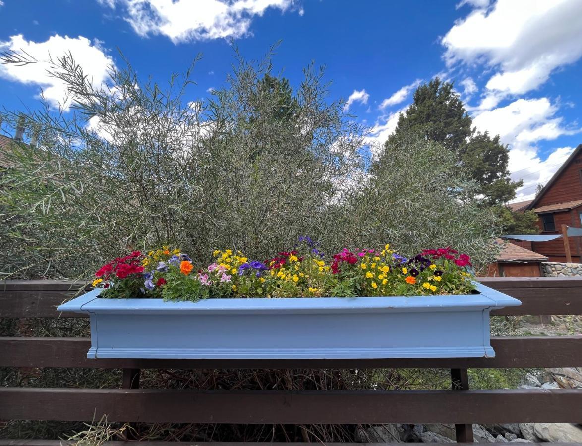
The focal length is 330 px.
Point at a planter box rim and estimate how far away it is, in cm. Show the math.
Position in the image: (291, 305)
Opposite edges: (60, 308), (518, 301)
Span in the image = sqrt((518 - 60)^2 + (308 - 301)^2) = 458 px
Actual span ≈ 175.1 cm
Depth = focal length * actual span / span in the image = 330 * 175.1 / 458 = 126.2 cm
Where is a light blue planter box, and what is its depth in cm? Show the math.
Position in the image: (291, 325)
Opposite edges: (57, 308), (518, 305)
Span in the image = sqrt((518 - 57)^2 + (308 - 305)^2) = 461 px
Actual span ≈ 180.1 cm
Depth = focal length * actual span / span in the image = 330 * 180.1 / 461 = 128.9 cm
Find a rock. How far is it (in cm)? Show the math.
Position in the image: (384, 433)
Opposite edges: (364, 437), (402, 431)
Span in the image = sqrt((402 - 364)^2 + (437 - 431)^2) = 38 px
Actual span ≈ 24.3 cm
Depth = focal length * actual span / span in the image = 330 * 24.3 / 38 = 211.0 cm
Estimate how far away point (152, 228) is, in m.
1.729
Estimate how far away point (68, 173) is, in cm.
152.4
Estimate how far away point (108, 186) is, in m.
1.626
